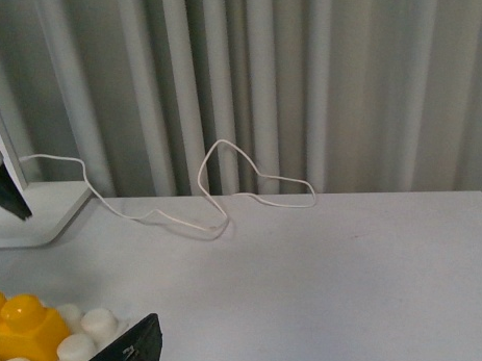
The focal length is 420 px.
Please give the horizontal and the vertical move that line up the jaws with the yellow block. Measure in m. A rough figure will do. left 0.21 m and down 0.14 m
